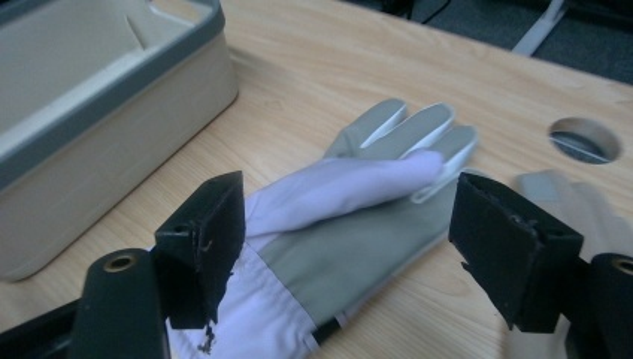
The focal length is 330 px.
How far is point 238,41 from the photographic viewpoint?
38.3 cm

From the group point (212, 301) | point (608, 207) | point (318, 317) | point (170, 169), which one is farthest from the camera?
point (170, 169)

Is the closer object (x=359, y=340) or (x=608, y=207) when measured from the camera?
(x=359, y=340)

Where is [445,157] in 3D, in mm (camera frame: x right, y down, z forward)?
(93, -15, 232)

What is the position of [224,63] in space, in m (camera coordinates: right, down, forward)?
(-0.080, -0.101, 0.284)

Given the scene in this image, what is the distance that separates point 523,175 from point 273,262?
0.183m

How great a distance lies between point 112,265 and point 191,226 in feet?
0.055

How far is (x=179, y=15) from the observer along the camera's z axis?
0.320 meters

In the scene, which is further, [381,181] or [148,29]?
[148,29]

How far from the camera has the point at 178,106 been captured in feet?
0.864

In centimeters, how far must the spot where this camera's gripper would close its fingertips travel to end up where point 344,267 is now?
8.9

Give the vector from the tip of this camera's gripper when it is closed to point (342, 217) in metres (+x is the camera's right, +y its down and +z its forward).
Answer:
(0.008, 0.018, 0.094)

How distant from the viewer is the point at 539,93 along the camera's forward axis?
292mm

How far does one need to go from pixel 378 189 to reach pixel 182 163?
178mm

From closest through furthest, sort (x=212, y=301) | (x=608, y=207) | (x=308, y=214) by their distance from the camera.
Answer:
(x=212, y=301), (x=308, y=214), (x=608, y=207)

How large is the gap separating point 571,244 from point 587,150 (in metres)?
0.269

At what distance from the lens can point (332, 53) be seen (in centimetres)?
35.4

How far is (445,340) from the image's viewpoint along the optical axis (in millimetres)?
187

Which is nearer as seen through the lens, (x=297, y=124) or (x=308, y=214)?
(x=308, y=214)

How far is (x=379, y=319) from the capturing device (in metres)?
0.197

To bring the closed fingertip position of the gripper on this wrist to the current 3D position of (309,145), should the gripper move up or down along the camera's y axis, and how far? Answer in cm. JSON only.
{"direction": "up", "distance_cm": 3.5}

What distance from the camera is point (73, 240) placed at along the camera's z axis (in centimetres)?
24.4

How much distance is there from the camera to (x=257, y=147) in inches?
11.23

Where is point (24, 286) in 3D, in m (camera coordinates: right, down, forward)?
(-0.206, 0.076, 0.229)

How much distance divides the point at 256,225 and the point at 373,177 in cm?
7.7

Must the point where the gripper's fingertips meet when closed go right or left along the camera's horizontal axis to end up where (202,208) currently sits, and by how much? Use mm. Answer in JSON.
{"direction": "left", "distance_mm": 35}

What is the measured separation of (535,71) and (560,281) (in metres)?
0.317
